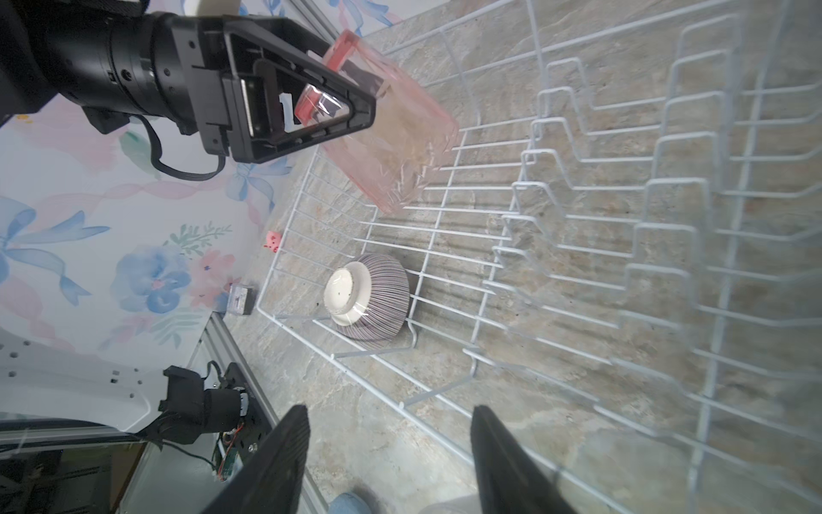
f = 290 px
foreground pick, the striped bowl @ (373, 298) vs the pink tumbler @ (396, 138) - The pink tumbler
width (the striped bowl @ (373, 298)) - 0.094 m
